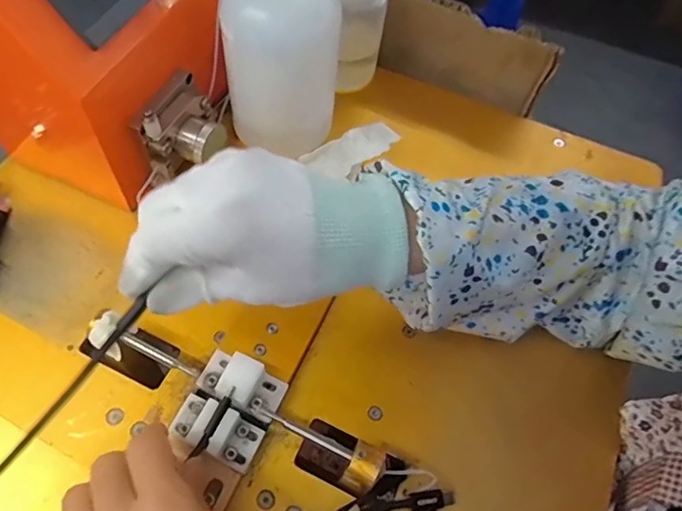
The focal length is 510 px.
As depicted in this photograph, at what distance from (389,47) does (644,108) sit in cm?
120.9

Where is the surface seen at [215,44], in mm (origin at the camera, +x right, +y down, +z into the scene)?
(-87, -147, 351)

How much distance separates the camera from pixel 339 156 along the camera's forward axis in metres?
0.396

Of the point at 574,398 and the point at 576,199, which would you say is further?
the point at 574,398

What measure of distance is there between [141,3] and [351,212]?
0.656 feet

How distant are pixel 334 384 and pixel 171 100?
0.734 ft

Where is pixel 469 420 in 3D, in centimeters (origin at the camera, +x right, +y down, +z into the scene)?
(8.0, 10.3, 32.7)

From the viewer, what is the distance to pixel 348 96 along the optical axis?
459 mm

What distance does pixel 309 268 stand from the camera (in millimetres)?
220

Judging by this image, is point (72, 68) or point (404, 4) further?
point (404, 4)

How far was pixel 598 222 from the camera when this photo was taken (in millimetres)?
288

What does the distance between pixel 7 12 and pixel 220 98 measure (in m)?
0.149

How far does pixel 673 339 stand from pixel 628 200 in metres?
0.078

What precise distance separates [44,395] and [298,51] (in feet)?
0.891

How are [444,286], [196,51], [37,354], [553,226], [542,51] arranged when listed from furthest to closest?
[542,51] > [196,51] > [37,354] > [553,226] > [444,286]

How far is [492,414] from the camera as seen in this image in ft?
1.085

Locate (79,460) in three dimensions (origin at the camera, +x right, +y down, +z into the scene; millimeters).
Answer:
(-151, 118, 285)

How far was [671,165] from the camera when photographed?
1434 millimetres

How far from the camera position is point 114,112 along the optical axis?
312 millimetres

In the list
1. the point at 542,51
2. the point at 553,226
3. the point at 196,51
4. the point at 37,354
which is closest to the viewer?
the point at 553,226

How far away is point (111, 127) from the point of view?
0.314 meters

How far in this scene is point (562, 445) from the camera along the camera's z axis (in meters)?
0.324

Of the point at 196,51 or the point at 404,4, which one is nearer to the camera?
the point at 196,51
